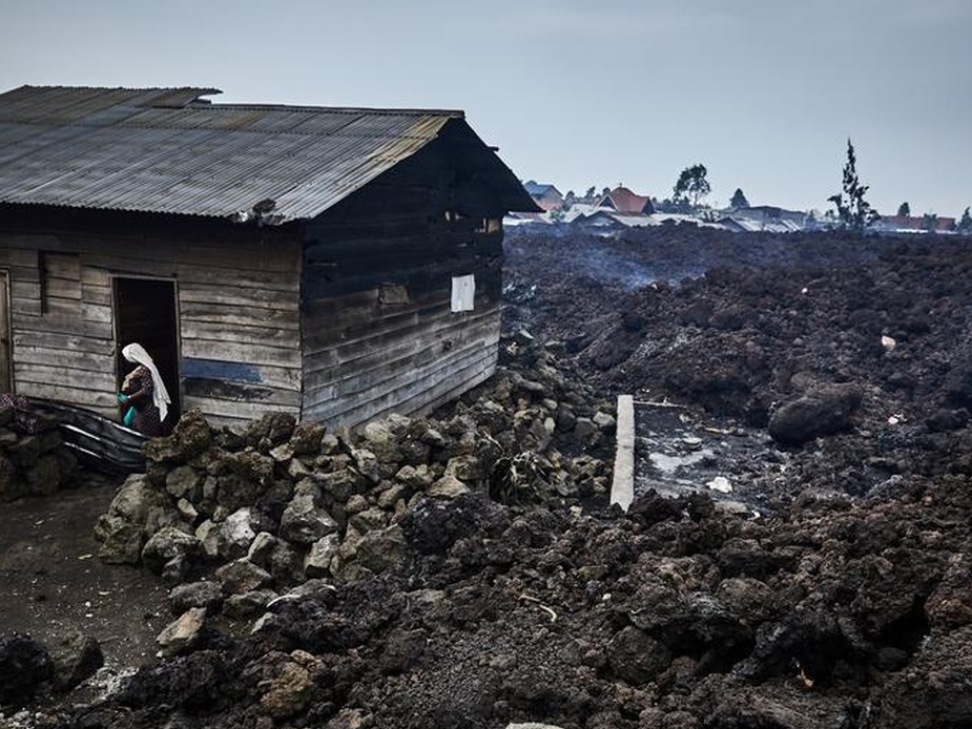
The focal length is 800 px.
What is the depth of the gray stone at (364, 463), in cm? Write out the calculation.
Edges: (360, 448), (375, 482)
True size ≈ 39.0 cm
Apparent size = √((375 − 360)² + (482 − 448)²) = 37 px
Distance = focal length × true size / apparent size = 800 × 39.0 / 37 = 843.2 cm
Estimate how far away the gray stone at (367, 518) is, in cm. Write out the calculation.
Edges: (353, 528), (390, 512)
True size ≈ 37.6 cm
Apparent size = √((390 − 353)² + (528 − 512)²) = 40 px
Distance = focal length × true size / apparent size = 800 × 37.6 / 40 = 752.0 cm
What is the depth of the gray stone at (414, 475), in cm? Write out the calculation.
Edges: (395, 477), (434, 475)
True size ≈ 40.3 cm
Apparent size = √((434 − 395)² + (477 − 475)²) = 39 px
Distance = focal length × true size / apparent size = 800 × 40.3 / 39 = 826.7 cm
